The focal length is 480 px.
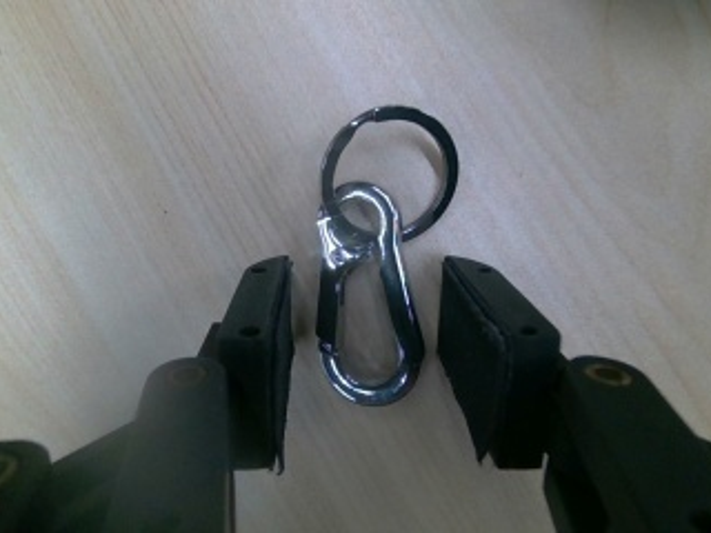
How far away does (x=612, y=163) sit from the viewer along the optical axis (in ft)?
0.366

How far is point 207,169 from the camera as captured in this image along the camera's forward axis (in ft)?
0.360

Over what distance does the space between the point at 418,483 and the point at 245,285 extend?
0.225 ft

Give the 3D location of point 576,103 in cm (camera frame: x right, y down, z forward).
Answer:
(4.9, -3.6, 11.0)

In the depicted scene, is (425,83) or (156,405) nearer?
(156,405)

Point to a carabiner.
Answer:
(367,300)

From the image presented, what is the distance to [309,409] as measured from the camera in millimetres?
115

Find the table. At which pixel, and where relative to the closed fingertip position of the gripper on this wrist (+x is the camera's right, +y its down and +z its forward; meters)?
(52, 167), offset (-0.073, -0.030, -0.004)

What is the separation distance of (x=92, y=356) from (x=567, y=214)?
4.59 inches

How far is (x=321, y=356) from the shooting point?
112 mm

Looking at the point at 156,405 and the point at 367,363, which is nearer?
the point at 156,405

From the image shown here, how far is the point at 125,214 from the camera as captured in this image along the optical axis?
110 millimetres

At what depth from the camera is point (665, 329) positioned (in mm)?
115

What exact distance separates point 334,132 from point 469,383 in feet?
0.204

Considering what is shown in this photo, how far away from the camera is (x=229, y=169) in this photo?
0.361 ft

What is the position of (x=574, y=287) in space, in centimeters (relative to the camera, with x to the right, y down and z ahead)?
(5.0, 0.5, 11.4)

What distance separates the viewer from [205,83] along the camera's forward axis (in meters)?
0.108

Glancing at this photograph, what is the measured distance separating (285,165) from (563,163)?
0.063m
